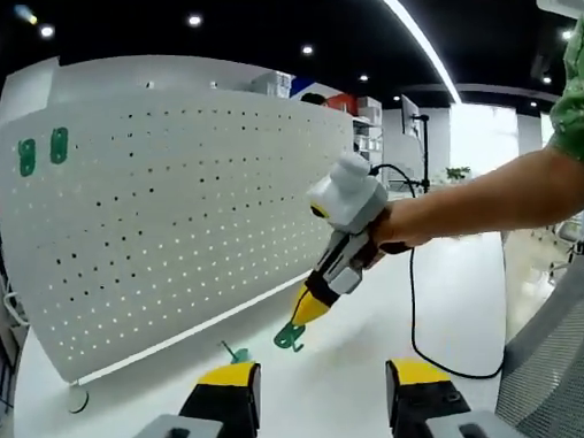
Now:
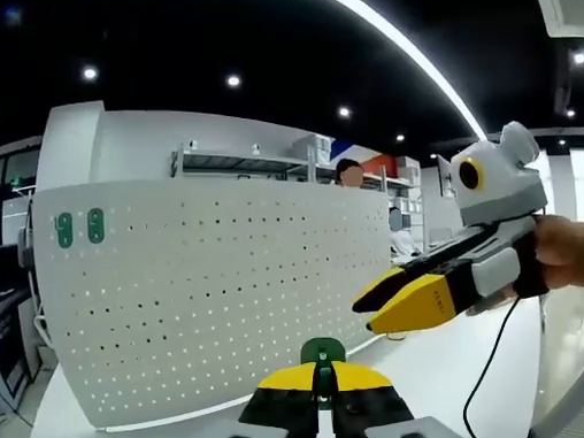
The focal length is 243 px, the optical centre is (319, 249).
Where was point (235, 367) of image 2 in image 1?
[205, 299]
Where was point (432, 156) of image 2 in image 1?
[396, 99]
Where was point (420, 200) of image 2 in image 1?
[380, 139]
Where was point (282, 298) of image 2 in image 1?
[248, 222]
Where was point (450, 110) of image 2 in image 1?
[419, 57]
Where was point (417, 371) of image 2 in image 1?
[387, 296]
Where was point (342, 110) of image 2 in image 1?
[306, 49]
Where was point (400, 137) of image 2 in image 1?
[364, 77]
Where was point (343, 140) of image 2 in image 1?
[304, 78]
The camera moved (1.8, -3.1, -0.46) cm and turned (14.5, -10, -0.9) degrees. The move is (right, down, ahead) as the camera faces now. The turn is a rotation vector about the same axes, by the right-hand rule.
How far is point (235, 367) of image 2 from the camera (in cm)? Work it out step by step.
Same point in image 1: (205, 299)
Lens distortion: too large to triangulate
Estimated depth: about 34.5 cm
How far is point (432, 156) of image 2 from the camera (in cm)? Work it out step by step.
Same point in image 1: (396, 99)
Lens distortion: too large to triangulate
Estimated depth: about 490.5 cm
